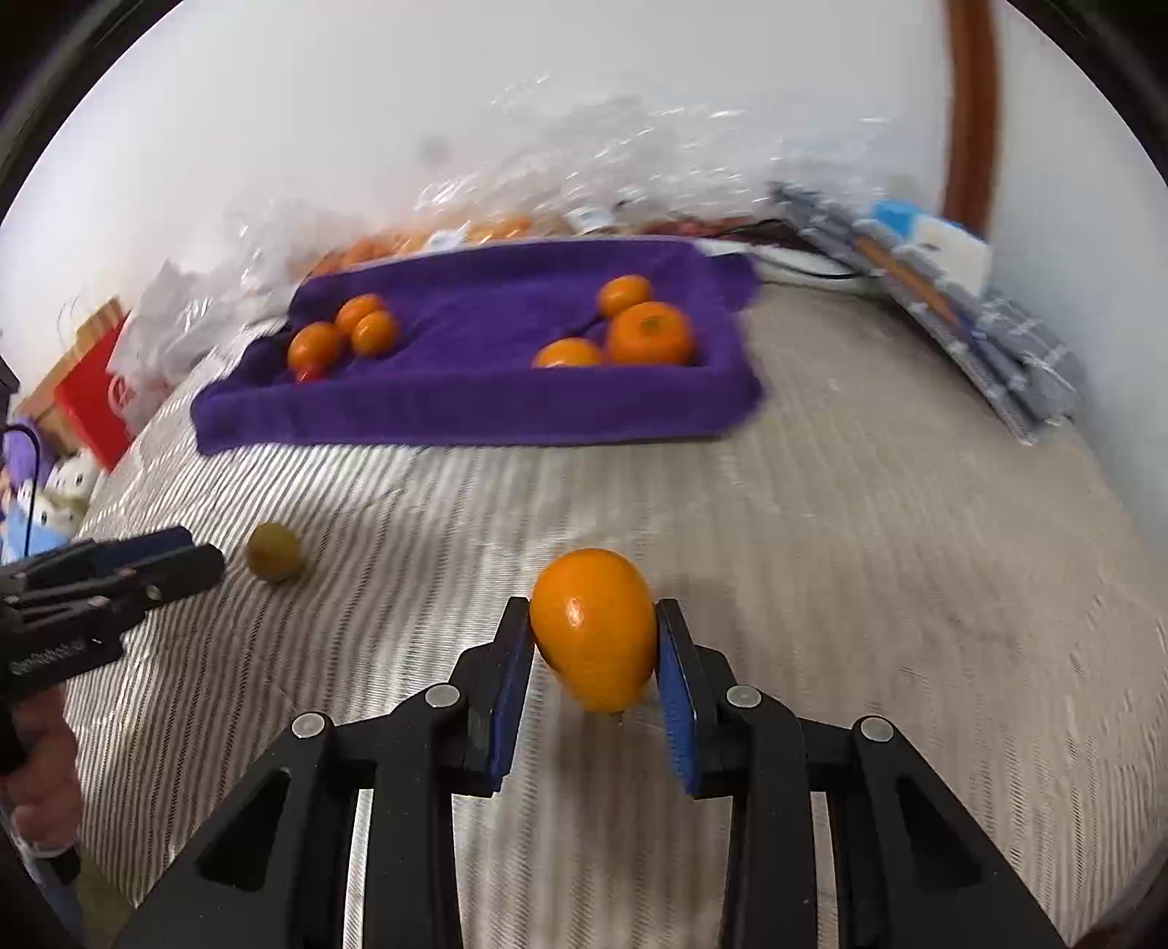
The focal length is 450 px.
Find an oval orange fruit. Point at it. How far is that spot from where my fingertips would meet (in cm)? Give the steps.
Where the fingertips would meet: at (595, 620), depth ~ 12.9 cm
Oval orange fruit: at (593, 628), depth ~ 9.8 cm
Forward = object depth - fingertip depth = 9.8 - 12.9 = -3.1 cm
Right of the fingertips ~ -0.1 cm
Down from the fingertips ~ -0.7 cm
Straight-line distance = sqrt(forward**2 + right**2 + down**2) = sqrt((-3.1)**2 + (-0.1)**2 + (-0.7)**2) = 3.2 cm
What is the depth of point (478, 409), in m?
0.202
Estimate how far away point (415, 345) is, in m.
0.284
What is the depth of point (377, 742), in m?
0.065
